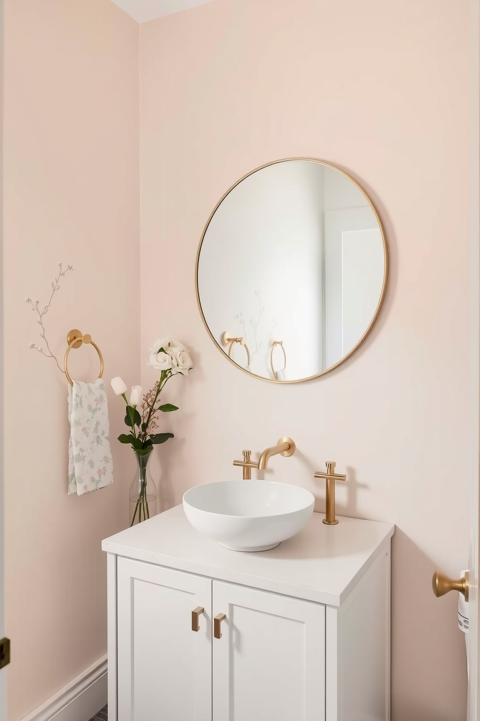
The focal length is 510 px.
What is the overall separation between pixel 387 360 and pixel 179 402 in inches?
30.8

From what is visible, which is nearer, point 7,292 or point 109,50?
point 7,292

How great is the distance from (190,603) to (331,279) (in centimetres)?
102

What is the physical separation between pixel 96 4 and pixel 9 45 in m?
0.50

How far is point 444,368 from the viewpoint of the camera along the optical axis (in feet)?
4.87

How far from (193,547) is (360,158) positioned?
1256 mm

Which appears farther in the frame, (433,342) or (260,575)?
(433,342)

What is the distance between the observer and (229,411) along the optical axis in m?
1.83

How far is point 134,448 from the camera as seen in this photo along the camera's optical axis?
5.87ft

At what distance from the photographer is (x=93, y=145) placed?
1.80 meters

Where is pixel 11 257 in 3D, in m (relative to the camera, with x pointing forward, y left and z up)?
(1.48, 0.66, 0.30)

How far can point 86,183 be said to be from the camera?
5.83 ft

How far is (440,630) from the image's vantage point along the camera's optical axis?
4.90 ft

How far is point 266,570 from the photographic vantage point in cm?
125

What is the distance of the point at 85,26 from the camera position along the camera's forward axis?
1.75m

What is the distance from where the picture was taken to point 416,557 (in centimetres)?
152

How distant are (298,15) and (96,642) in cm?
225

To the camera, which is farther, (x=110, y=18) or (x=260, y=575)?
(x=110, y=18)

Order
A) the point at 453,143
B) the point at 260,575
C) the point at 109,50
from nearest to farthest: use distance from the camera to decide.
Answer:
1. the point at 260,575
2. the point at 453,143
3. the point at 109,50

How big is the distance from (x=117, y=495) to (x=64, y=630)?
0.47 metres

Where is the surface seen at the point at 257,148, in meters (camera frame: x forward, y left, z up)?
(1.77, -0.06, 0.73)

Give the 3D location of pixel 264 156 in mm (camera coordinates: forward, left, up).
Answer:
(1760, -85, 697)

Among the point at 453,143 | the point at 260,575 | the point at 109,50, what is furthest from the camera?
the point at 109,50
